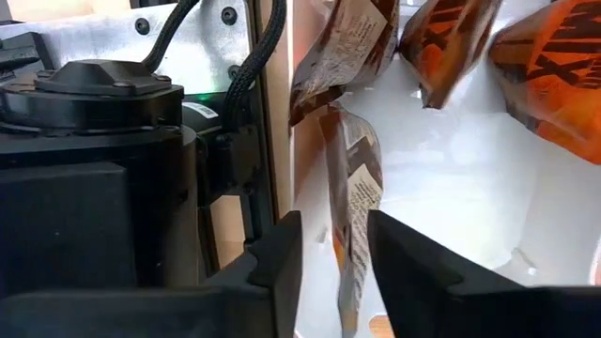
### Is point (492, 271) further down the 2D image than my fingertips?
Yes

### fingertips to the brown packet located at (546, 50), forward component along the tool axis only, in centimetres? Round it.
Roughly 3 cm

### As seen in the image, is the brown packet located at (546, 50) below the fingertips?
No

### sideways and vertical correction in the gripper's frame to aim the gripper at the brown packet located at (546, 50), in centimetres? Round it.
Right 9 cm, up 6 cm

